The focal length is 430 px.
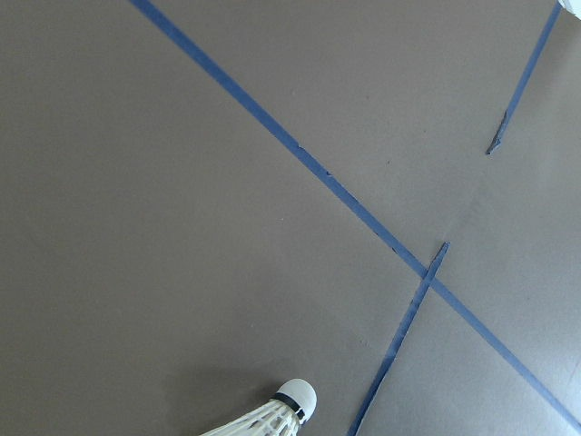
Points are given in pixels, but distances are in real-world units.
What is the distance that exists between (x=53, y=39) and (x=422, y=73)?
0.300 m

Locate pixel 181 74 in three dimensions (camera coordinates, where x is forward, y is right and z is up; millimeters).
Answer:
(283, -72, 100)

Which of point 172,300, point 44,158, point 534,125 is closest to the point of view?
point 44,158

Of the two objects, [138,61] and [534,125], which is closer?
[138,61]

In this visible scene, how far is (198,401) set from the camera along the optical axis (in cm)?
27.2

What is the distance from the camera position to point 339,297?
331 mm

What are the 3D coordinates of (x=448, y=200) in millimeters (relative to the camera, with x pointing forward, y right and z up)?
(399, 148, 24)

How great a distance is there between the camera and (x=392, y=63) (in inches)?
14.82

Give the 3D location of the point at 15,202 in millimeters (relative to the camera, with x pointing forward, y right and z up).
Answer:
(233, -150, 13)

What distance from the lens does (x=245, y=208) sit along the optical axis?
29.8cm

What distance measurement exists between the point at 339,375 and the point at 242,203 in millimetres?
151

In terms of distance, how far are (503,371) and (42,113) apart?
1.464 ft

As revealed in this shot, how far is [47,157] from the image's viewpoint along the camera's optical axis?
242 mm

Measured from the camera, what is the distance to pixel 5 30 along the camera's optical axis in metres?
0.237

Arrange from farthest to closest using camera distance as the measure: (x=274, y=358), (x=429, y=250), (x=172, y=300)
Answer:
1. (x=429, y=250)
2. (x=274, y=358)
3. (x=172, y=300)

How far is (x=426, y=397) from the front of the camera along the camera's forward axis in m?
0.368

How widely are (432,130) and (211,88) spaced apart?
21.1cm

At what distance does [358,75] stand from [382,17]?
65 mm

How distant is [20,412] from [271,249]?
174 mm

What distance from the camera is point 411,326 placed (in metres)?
0.366

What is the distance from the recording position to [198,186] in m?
0.283

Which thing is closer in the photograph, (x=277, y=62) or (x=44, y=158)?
(x=44, y=158)

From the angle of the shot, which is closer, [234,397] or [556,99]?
[234,397]
